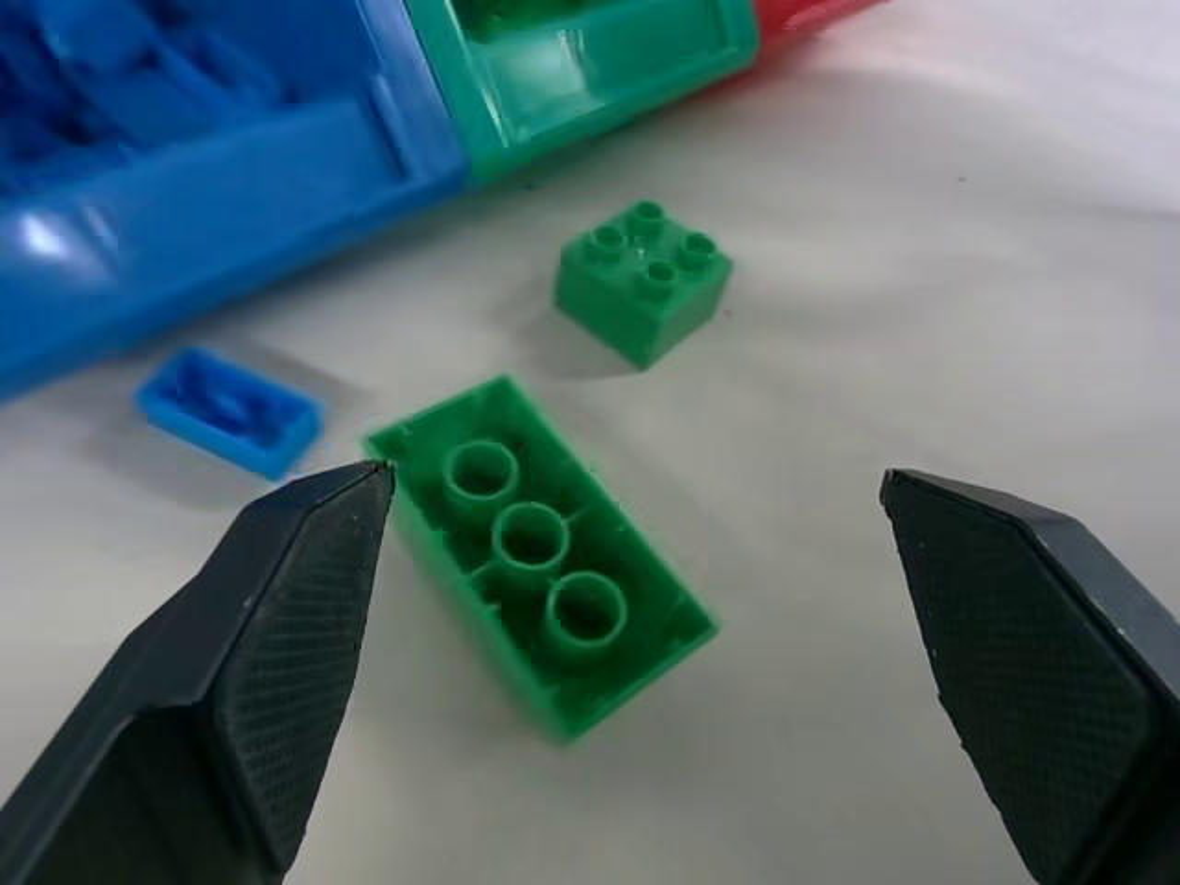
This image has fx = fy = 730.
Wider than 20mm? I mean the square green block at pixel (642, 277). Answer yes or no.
yes
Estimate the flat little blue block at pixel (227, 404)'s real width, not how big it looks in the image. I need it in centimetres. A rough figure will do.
2cm
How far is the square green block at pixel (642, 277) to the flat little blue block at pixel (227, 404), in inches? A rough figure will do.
4in
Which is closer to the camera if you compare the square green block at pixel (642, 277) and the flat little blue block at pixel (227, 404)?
the flat little blue block
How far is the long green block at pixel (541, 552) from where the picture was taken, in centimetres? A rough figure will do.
14cm
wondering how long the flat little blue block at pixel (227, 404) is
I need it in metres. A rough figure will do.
0.03m
